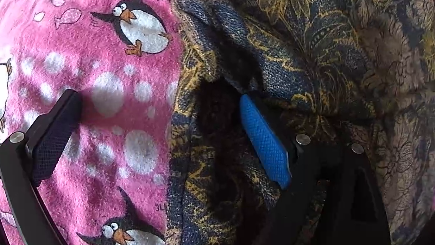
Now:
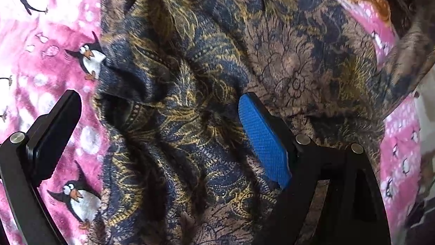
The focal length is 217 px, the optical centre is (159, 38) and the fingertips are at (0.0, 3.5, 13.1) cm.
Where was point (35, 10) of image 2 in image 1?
out of view
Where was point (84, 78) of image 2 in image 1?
[124, 52]
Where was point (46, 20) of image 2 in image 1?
out of view
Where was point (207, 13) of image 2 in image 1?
out of view
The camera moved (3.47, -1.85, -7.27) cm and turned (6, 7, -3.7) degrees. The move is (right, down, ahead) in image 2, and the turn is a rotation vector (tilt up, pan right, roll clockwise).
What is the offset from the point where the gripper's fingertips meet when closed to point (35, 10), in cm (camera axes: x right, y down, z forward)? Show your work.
Match in image 1: out of view, so can't triangulate
Depth ≈ 24.1 cm
Right of the camera ≈ -15.7 cm
Down from the camera ≈ -3.5 cm
Offset = (right, down, depth) − fingertips = (-15.7, -3.5, 24.1) − (0.0, 3.5, 13.1) = (-15.7, -7.0, 11.0) cm
Between the fingers? no
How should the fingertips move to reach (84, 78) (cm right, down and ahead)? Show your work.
Match in image 1: (124, 52)
Lens distortion: too large to triangulate
Depth ≈ 19.5 cm
Right of the camera ≈ -7.2 cm
Down from the camera ≈ 3.8 cm
Offset = (right, down, depth) − fingertips = (-7.2, 3.8, 19.5) − (0.0, 3.5, 13.1) = (-7.2, 0.3, 6.4) cm
Between the fingers? no
